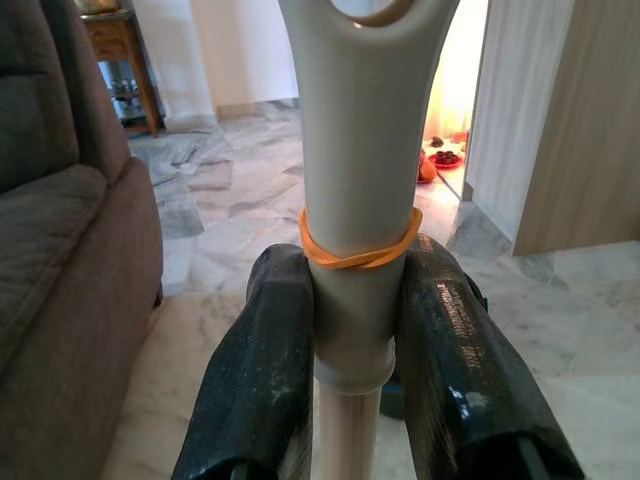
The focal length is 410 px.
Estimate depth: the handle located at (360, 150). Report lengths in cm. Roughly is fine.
Around 6 centimeters
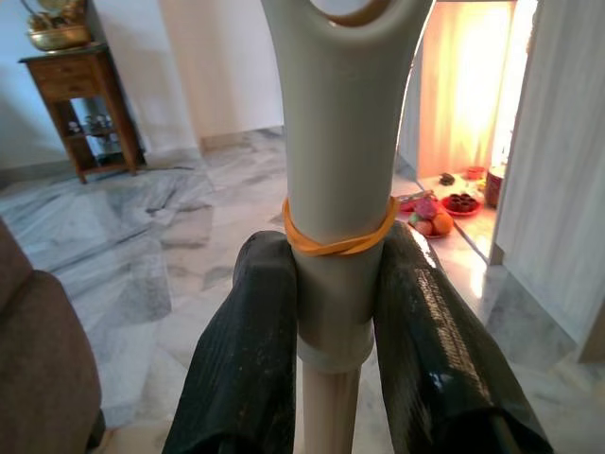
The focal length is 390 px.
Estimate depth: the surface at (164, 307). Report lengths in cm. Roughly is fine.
Around 125 centimeters
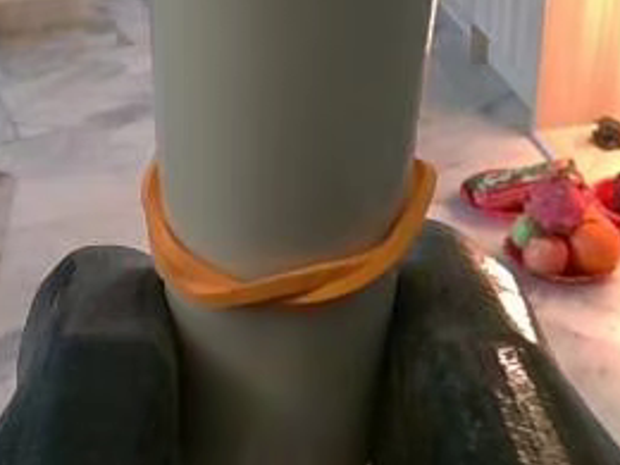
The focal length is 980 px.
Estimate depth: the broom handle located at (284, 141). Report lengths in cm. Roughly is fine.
Around 7 centimeters
